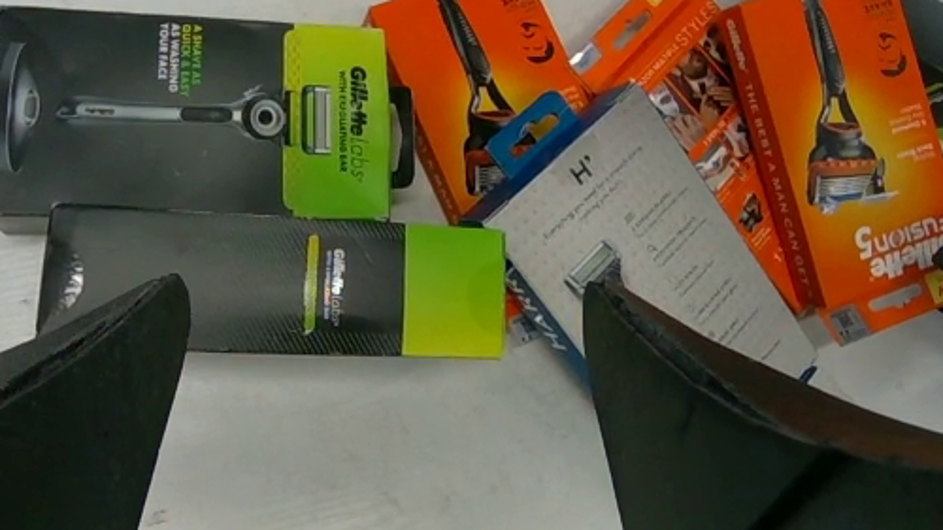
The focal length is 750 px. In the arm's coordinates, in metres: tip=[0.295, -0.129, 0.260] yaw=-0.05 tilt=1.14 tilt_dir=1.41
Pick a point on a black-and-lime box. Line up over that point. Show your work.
Black-and-lime box: pixel (280, 283)
Where the gripper would land: (316, 336)
Gap right in the picture: about -0.015 m
Gap up in the picture: about 0.020 m
Picture right, in the arm's axes = (cos(yaw), sin(yaw)) = (cos(-0.05), sin(-0.05)) = (0.999, -0.050)
Picture up, in the arm's axes = (-sin(yaw), cos(yaw)) = (0.050, 0.999)
Move = gap right * picture right + gap up * picture up = -0.015 * (0.999, -0.050) + 0.020 * (0.050, 0.999) = (-0.014, 0.021) m
Target = tip + move = (0.295, -0.129) + (-0.014, 0.021) = (0.281, -0.108) m
Length of the move = sqrt((-0.014)^2 + 0.021^2) = 0.025 m
Lined up to begin with (within 0.02 m)? 0.025 >= 0.02, so no
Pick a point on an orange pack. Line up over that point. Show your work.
Orange pack: pixel (834, 99)
Where the gripper would land: (316, 336)
Gap right in the picture: about 0.280 m
Gap up in the picture: about 0.138 m
Picture right, in the arm's axes = (cos(yaw), sin(yaw)) = (cos(-0.05), sin(-0.05)) = (0.999, -0.050)
Picture up, in the arm's axes = (-sin(yaw), cos(yaw)) = (0.050, 0.999)
Move = gap right * picture right + gap up * picture up = 0.280 * (0.999, -0.050) + 0.138 * (0.050, 0.999) = (0.287, 0.124) m
Target = tip + move = (0.295, -0.129) + (0.287, 0.124) = (0.582, -0.005) m
Length of the move = sqrt(0.287^2 + 0.124^2) = 0.313 m
Lined up to begin with (within 0.02 m)? 0.313 >= 0.02, so no
